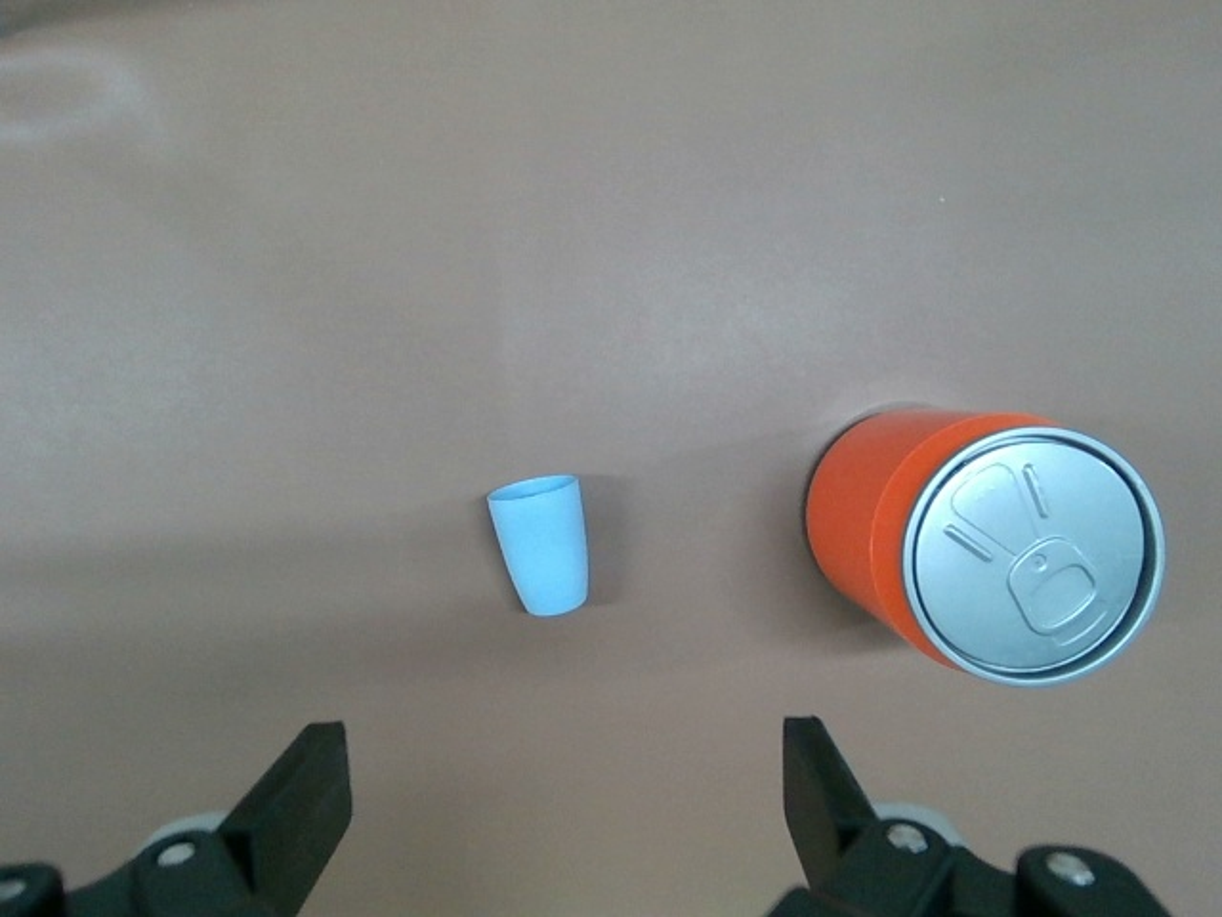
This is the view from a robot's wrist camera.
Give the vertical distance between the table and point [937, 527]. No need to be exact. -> 204 mm
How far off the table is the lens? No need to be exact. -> 650 mm
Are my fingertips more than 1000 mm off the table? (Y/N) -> N
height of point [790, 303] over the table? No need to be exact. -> 0 mm
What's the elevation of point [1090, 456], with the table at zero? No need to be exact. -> 209 mm
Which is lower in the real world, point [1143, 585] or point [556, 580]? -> Point [556, 580]
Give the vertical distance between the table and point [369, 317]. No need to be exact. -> 0 mm
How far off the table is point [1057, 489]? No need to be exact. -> 209 mm
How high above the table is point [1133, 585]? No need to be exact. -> 203 mm
